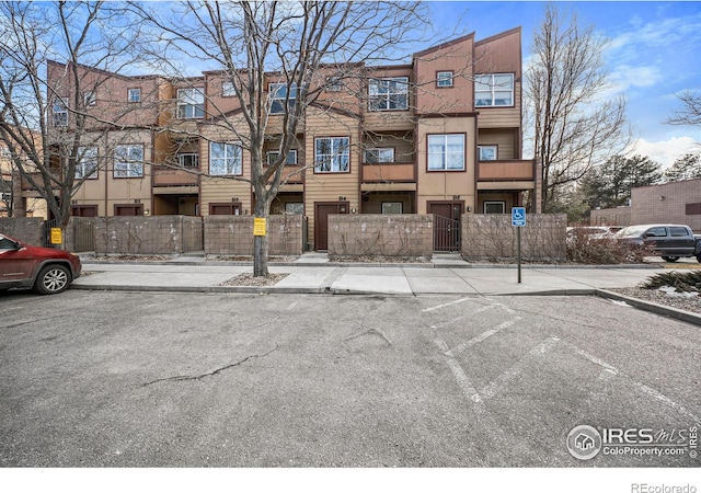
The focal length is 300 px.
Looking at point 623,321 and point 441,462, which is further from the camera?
point 623,321

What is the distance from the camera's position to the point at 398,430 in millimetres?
2279

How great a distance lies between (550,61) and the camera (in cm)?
1673

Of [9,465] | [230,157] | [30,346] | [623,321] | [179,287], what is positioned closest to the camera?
[9,465]

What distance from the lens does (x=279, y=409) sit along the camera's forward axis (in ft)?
8.37

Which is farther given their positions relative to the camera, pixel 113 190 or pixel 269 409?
pixel 113 190

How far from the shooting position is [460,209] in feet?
53.4

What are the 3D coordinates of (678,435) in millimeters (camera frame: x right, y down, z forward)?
(2443, 1407, 2229)

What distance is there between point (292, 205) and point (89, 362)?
15.7 m

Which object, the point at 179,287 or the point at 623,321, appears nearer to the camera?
the point at 623,321

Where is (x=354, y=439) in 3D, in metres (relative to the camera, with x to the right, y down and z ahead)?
(0.03, 1.39, 2.16)

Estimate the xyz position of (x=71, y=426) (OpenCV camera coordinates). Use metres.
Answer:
(-2.15, 1.39, 2.31)

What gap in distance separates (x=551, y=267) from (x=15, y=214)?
3031 cm

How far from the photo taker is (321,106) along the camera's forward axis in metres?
10.9

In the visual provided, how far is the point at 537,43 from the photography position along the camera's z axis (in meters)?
17.0

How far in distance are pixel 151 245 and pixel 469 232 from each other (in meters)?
14.6

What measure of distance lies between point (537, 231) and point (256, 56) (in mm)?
12071

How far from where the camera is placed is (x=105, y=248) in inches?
567

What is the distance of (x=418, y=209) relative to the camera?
53.9 feet

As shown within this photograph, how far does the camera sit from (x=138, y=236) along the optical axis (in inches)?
559

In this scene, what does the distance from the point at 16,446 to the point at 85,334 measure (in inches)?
115

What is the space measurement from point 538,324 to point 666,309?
2.70 metres

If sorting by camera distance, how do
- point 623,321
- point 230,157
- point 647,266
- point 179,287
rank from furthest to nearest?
point 230,157 → point 647,266 → point 179,287 → point 623,321
